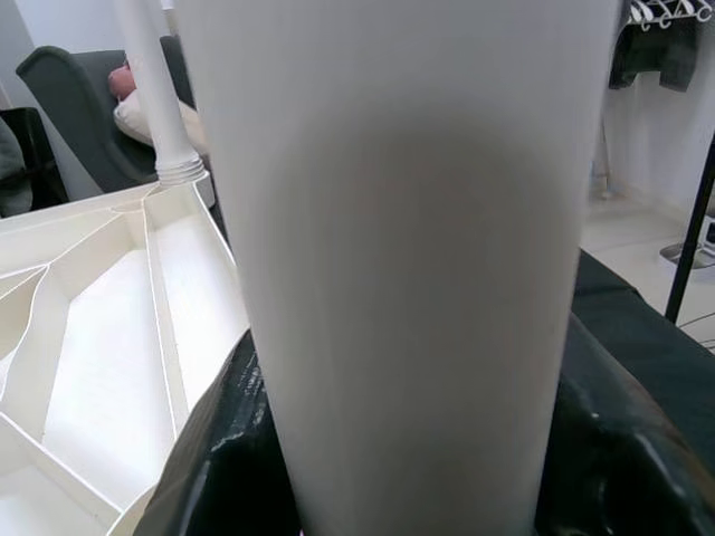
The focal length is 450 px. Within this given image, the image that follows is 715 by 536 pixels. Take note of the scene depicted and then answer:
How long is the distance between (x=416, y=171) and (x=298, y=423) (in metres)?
0.033

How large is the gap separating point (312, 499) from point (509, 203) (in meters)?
0.045

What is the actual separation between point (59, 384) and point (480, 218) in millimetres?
245

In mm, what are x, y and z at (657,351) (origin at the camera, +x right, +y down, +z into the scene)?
(162, 56, 258)

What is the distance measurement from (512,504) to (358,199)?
0.141 ft

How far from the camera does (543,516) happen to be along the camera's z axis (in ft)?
0.199

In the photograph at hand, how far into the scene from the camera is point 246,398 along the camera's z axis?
0.199 ft

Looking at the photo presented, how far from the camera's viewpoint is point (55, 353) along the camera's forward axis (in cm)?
24.0

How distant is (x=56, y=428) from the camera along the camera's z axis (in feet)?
0.640

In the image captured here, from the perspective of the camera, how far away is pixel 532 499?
60 mm

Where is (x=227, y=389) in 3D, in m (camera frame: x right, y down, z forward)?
(-0.019, 0.019, 0.063)

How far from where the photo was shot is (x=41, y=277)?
0.897 ft

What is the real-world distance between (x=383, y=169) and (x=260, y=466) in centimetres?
4.0

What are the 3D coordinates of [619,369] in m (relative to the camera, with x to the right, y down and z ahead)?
(0.034, 0.016, 0.062)

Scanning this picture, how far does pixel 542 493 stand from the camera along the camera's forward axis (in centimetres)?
6.0

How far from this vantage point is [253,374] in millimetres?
64

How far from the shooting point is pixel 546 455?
0.059 metres
